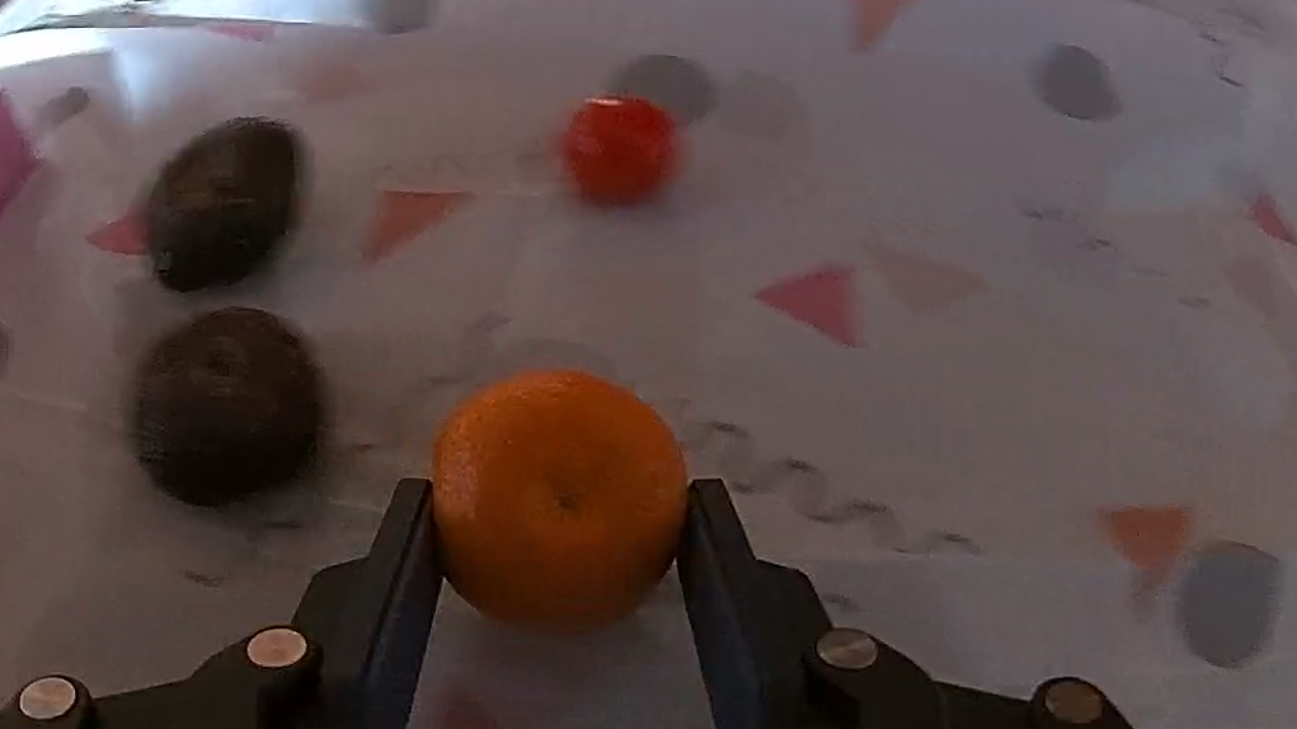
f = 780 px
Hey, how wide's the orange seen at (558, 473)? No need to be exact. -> about 35 millimeters
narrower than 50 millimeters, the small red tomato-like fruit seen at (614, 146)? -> yes
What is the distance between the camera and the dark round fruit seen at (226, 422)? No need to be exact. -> about 134 millimeters
